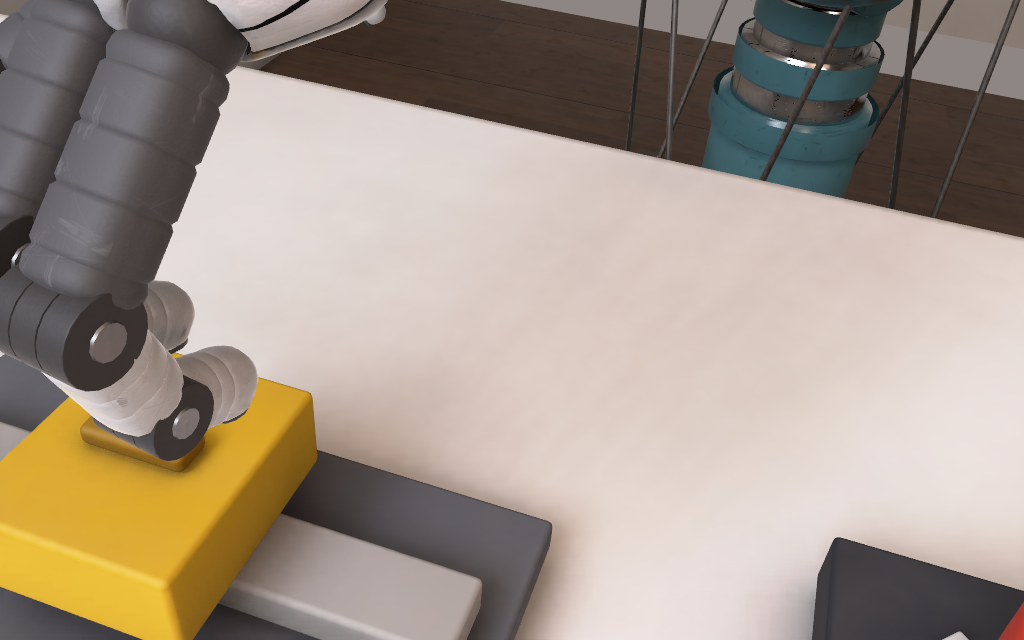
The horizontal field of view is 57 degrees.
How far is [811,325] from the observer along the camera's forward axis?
0.399 m

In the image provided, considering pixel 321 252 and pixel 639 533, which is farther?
pixel 321 252

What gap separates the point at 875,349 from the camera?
38.9 centimetres

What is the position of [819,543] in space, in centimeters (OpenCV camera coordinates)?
(10.0, 7.3, 30.6)

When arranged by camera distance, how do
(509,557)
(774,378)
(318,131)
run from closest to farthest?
1. (509,557)
2. (774,378)
3. (318,131)

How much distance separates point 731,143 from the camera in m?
0.984

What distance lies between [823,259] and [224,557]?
31.1 centimetres

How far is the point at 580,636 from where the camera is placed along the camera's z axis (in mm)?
273

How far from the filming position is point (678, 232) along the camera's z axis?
449mm

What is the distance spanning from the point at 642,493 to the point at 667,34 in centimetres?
253.1

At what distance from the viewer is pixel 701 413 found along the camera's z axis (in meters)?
0.351

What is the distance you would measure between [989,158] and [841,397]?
211.9cm

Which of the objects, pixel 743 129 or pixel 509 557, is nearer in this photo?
pixel 509 557

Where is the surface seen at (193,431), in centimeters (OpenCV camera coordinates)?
(-5.7, 2.0, 16.7)

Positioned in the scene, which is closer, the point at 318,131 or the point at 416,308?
the point at 416,308

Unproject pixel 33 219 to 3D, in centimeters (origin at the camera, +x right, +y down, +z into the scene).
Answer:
(-7.4, -1.6, 14.6)

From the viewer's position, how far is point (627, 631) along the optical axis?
275mm

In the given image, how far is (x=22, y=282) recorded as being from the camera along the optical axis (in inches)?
5.41

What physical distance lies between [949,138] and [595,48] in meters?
0.924

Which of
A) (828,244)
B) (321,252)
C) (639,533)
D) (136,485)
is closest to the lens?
(136,485)

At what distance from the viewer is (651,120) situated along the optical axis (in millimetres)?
2224

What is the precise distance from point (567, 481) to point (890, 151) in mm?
2104

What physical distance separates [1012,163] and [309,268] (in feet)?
7.216
